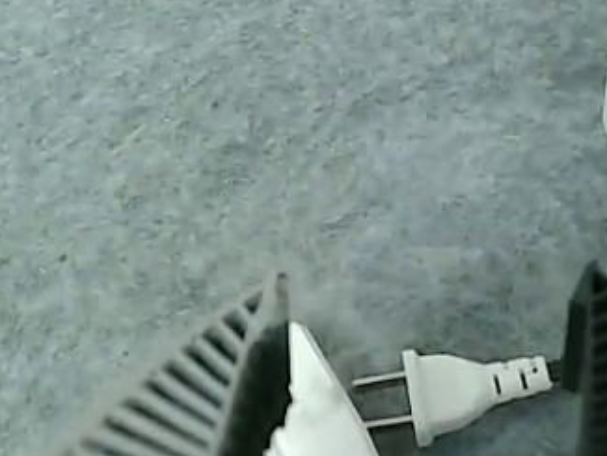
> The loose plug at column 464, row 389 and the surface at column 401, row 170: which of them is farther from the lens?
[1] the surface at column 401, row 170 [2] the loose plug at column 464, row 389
1
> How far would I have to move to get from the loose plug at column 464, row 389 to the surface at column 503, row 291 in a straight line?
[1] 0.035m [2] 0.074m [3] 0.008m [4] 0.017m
1
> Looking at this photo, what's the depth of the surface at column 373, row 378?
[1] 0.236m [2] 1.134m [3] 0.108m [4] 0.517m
1
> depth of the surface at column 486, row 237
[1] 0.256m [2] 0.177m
1
